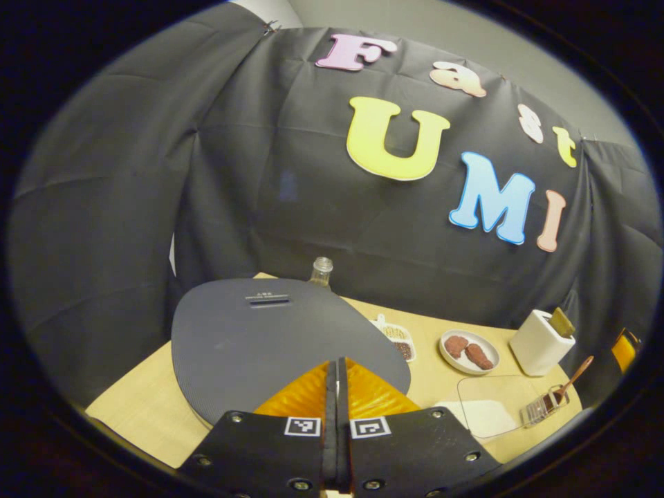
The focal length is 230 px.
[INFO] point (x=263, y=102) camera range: 60.9 cm
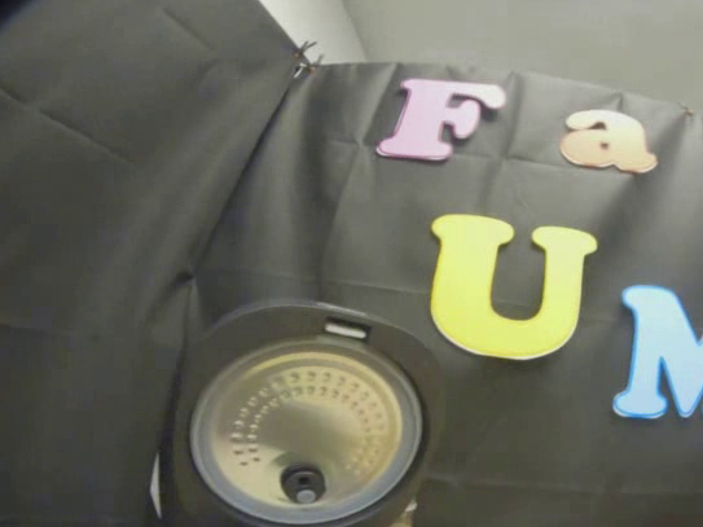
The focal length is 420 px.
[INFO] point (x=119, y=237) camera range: 74.3 cm
